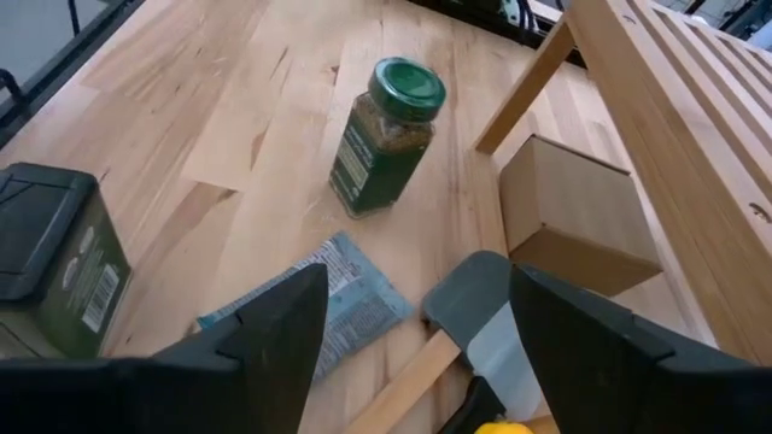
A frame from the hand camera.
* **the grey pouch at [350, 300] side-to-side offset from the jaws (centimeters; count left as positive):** 3
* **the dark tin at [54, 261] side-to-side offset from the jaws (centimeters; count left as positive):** 13
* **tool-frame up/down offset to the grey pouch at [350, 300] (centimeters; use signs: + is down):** 7
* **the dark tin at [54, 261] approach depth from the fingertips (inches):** 1
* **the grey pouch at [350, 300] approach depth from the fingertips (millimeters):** 102
